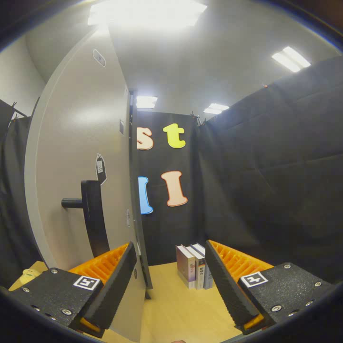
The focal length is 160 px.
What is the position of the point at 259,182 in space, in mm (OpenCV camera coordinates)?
(527, 72, 830)

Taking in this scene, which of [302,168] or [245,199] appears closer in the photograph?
[302,168]

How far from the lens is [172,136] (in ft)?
4.064

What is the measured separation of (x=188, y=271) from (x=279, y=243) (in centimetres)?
54.9

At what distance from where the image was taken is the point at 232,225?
949 mm

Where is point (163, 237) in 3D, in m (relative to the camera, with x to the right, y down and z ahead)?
(-0.057, 0.547, 1.046)

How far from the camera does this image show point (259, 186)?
0.827m

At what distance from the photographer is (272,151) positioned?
29.91 inches

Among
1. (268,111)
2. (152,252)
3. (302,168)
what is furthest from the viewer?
(152,252)

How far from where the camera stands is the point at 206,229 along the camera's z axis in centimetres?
107.3

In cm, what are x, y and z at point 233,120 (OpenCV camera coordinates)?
(45.8, -43.8, 103.6)

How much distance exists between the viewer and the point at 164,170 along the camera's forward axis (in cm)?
116.1

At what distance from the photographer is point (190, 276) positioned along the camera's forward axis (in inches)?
19.46

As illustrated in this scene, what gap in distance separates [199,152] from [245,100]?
608mm

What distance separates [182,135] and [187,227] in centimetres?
84.1

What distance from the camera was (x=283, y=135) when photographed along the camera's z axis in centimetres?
69.0

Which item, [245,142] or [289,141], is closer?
[289,141]

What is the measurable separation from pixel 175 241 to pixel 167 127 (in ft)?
3.388

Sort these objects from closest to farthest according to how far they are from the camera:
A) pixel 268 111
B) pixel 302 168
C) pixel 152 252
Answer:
1. pixel 302 168
2. pixel 268 111
3. pixel 152 252

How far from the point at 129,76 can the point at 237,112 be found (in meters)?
1.776

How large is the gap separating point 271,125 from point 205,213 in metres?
0.829

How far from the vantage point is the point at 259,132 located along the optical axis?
838mm

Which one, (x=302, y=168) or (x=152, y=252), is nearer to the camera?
(x=302, y=168)
